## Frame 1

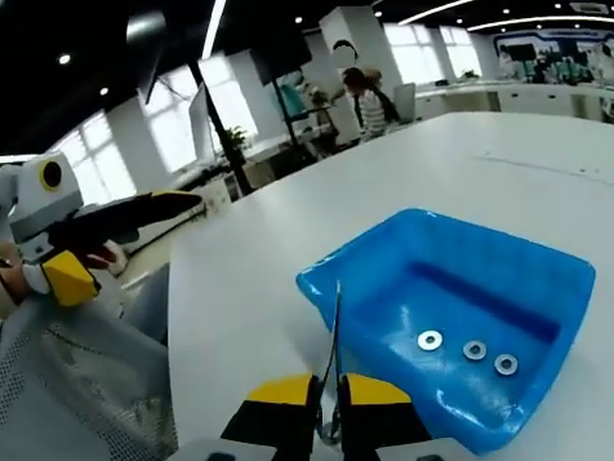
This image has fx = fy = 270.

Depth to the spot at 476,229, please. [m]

0.16

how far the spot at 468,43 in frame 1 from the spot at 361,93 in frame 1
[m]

5.65

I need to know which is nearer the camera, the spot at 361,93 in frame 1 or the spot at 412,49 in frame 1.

spot at 361,93 in frame 1

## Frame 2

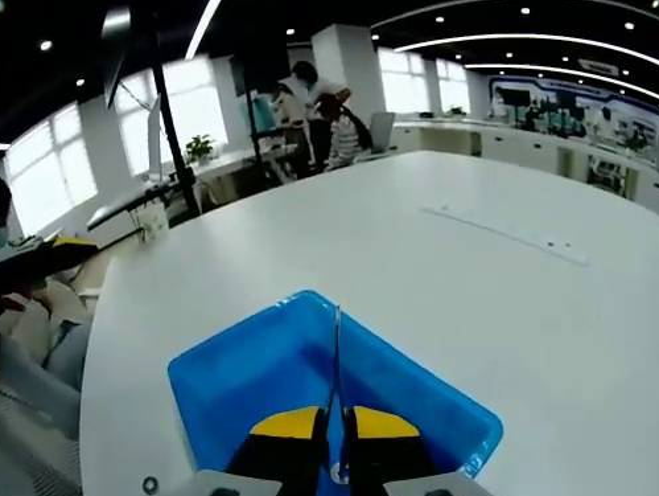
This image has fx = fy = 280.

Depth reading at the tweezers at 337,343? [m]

0.18

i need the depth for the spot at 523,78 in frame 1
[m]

3.32

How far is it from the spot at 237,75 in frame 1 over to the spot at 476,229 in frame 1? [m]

4.67

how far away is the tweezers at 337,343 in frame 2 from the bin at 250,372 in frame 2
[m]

0.07

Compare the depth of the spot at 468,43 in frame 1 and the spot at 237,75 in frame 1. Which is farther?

spot at 468,43 in frame 1

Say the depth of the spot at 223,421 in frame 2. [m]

0.16

